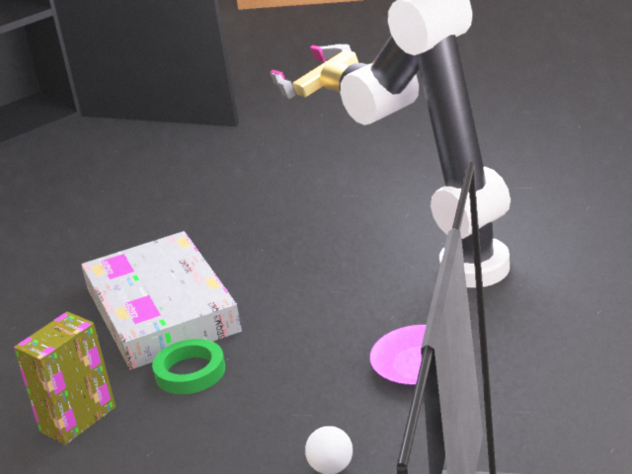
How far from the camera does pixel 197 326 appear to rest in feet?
6.528

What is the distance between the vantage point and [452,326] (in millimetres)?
1213

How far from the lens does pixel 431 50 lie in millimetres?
1902

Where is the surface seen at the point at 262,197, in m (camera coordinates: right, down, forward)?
(-0.104, -0.077, 2.412)

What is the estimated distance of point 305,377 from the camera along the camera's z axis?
1901 mm

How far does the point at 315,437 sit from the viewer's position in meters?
1.683

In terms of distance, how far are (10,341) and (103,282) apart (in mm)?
181

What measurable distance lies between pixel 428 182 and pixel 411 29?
1.772 ft

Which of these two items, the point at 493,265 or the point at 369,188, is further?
the point at 369,188

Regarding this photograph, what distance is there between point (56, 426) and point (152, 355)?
217mm

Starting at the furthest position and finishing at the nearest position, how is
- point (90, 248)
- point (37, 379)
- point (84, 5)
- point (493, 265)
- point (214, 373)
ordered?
point (84, 5)
point (90, 248)
point (493, 265)
point (214, 373)
point (37, 379)

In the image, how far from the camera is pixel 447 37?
74.75 inches

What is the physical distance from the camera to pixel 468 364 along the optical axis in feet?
4.303

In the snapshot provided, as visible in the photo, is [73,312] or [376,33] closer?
[73,312]

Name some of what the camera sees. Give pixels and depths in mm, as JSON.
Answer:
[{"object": "box", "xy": [65, 377], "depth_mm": 1801}]

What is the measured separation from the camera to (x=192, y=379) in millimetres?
1892

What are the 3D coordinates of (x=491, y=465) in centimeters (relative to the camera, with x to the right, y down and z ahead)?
(22.8, 29.7, 162.4)

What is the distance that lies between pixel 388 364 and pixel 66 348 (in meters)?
0.479
